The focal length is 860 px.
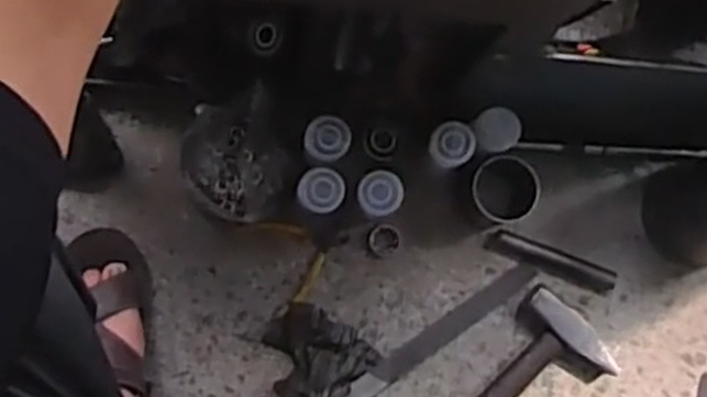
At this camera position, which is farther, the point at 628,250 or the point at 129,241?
the point at 628,250

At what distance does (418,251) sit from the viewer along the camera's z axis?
0.95 meters

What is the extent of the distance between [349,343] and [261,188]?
19.1 centimetres

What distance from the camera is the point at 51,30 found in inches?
9.48

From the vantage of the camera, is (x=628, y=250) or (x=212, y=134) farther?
(x=628, y=250)

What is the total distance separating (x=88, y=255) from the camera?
2.864 ft

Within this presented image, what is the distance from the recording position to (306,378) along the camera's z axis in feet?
2.91

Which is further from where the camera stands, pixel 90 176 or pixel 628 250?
pixel 628 250

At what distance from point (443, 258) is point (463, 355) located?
0.11 m

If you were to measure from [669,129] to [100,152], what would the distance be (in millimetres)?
617

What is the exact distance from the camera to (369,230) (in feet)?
3.08

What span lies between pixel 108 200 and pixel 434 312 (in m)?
0.38

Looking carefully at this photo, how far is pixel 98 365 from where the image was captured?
54.0 cm

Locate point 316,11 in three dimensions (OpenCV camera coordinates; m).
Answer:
(-0.039, -0.187, 0.854)

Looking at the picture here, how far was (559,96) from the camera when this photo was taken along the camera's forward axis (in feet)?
3.09

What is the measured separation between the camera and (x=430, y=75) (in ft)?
2.70

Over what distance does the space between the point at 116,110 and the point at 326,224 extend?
0.26m

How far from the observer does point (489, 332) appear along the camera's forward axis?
95.0cm

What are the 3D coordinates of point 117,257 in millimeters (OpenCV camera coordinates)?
(-248, 62, 883)

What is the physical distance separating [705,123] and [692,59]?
0.21 meters

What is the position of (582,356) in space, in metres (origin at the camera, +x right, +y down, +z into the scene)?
(0.245, 0.171, 0.940)
